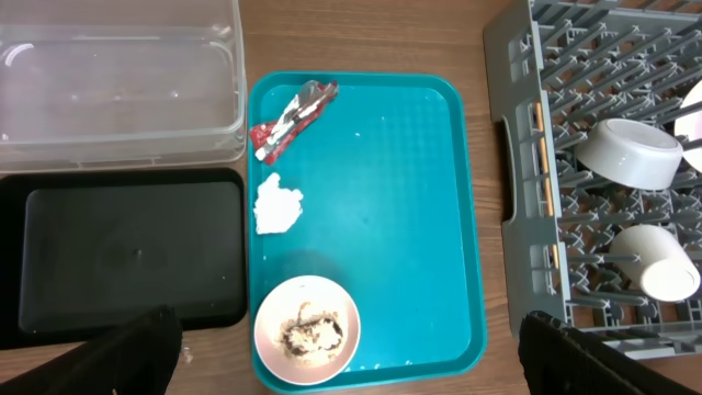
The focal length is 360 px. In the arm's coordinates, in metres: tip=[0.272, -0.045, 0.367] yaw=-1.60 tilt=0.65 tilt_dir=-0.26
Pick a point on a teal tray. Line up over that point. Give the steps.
Teal tray: at (381, 236)
Going straight down, the gripper lands at: (300, 276)
Offset right in the picture: about 0.108 m
Offset up in the picture: about 0.052 m
Picture right, in the arm's axes = (cos(yaw), sin(yaw)) = (cos(-1.60), sin(-1.60)) = (-0.029, -1.000)
Picture up, in the arm's axes = (-sin(yaw), cos(yaw)) = (1.000, -0.029)
Move = offset right * picture right + offset up * picture up = 0.108 * (-0.029, -1.000) + 0.052 * (1.000, -0.029) = (0.049, -0.110) m
Goal = tip + move = (0.272, -0.045) + (0.049, -0.110) = (0.321, -0.155) m
Length of the move = sqrt(0.049^2 + (-0.110)^2) = 0.120 m
Lined up before moving (within 0.02 m)? 0.120 >= 0.02, so no
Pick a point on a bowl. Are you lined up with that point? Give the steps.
Bowl: at (303, 291)
Going straight down, the gripper lands at: (300, 276)
Offset right in the picture: about 0.005 m
Offset up in the picture: about -0.019 m
Picture right, in the arm's axes = (cos(yaw), sin(yaw)) = (cos(-1.60), sin(-1.60)) = (-0.029, -1.000)
Picture up, in the arm's axes = (-sin(yaw), cos(yaw)) = (1.000, -0.029)
Move = offset right * picture right + offset up * picture up = 0.005 * (-0.029, -1.000) + (-0.019) * (1.000, -0.029) = (-0.019, -0.004) m
Goal = tip + move = (0.272, -0.045) + (-0.019, -0.004) = (0.253, -0.049) m
Length of the move = sqrt((-0.019)^2 + (-0.004)^2) = 0.019 m
Lined up (within 0.02 m)? 0.019 < 0.02, so yes
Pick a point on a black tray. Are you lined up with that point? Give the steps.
Black tray: at (123, 240)
Going straight down, the gripper lands at: (300, 276)
Offset right in the picture: about -0.214 m
Offset up in the picture: about 0.038 m
Picture right, in the arm's axes = (cos(yaw), sin(yaw)) = (cos(-1.60), sin(-1.60)) = (-0.029, -1.000)
Picture up, in the arm's axes = (-sin(yaw), cos(yaw)) = (1.000, -0.029)
Move = offset right * picture right + offset up * picture up = -0.214 * (-0.029, -1.000) + 0.038 * (1.000, -0.029) = (0.044, 0.213) m
Goal = tip + move = (0.272, -0.045) + (0.044, 0.213) = (0.316, 0.168) m
Length of the move = sqrt(0.044^2 + 0.213^2) = 0.217 m
Lined up (within 0.02 m)? 0.217 >= 0.02, so no
